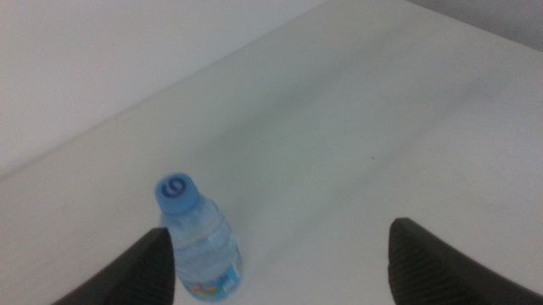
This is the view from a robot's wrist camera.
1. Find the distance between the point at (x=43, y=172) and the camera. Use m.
0.579 m.
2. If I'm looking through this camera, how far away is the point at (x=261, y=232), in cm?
45.8 cm.
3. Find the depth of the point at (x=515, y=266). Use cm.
39.5 cm.
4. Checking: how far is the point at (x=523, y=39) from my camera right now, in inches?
28.9 in.
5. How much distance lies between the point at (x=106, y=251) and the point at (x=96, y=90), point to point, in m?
0.248 m.
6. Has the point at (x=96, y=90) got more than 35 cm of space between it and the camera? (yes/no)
Yes.
